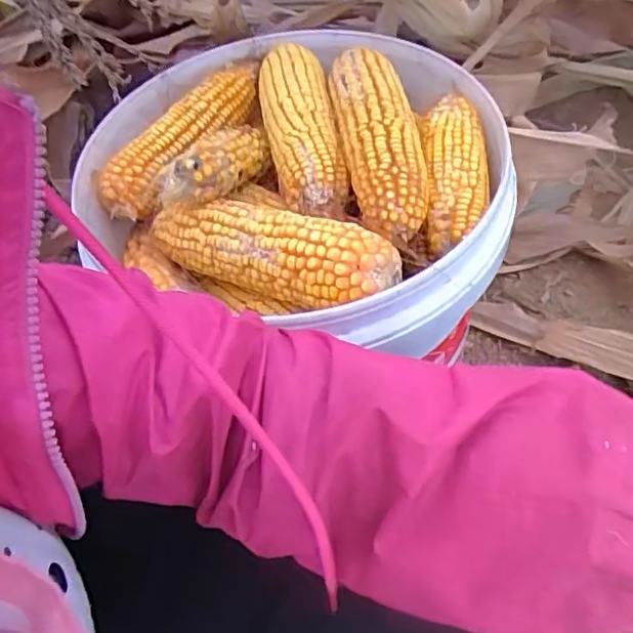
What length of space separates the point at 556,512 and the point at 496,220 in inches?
8.09

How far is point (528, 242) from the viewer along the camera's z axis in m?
0.865

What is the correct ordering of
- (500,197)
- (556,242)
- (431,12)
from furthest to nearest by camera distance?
1. (556,242)
2. (431,12)
3. (500,197)

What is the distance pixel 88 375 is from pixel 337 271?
15.5cm

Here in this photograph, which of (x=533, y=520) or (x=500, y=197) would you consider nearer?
(x=533, y=520)

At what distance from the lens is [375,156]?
1.274 ft

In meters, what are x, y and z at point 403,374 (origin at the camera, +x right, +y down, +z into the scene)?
(0.039, 0.026, 0.279)

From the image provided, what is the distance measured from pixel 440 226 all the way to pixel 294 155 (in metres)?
0.112

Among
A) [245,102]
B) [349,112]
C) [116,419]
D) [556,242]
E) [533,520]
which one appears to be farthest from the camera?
[556,242]

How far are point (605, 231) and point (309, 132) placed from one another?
1.997 ft

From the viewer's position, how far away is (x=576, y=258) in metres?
0.854

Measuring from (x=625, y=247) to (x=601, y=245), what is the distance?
31mm

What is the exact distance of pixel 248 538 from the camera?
0.939 ft

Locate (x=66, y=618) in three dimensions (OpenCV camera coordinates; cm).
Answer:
(-6.8, 8.2, 16.7)

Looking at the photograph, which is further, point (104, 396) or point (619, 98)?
point (619, 98)

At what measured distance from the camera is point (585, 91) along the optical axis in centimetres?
90.0

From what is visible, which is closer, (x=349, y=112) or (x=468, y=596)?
(x=468, y=596)

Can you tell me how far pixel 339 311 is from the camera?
33.9cm

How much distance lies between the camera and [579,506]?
215mm

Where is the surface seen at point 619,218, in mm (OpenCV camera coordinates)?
(437, -141, 886)

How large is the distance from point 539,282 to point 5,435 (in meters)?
0.761

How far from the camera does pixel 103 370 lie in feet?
0.786

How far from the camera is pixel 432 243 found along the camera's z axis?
1.310 feet
